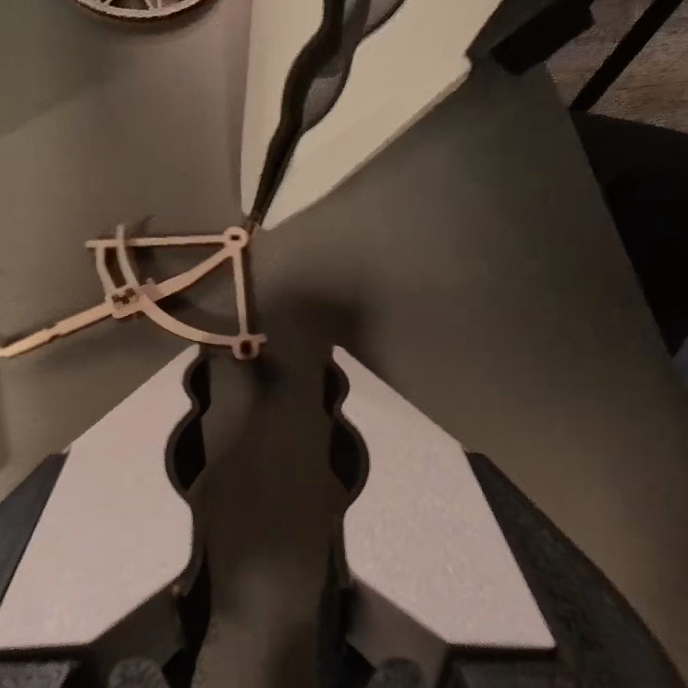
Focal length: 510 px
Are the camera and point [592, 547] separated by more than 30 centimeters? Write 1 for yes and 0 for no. 0
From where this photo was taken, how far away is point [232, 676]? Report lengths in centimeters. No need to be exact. approx. 12 centimeters
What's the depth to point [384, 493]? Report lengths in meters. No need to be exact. approx. 0.08 meters
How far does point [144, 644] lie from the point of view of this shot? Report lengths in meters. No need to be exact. approx. 0.06 meters
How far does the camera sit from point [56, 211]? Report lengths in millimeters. approx. 157 millimeters
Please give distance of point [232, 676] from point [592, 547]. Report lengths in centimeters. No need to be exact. approx. 11 centimeters
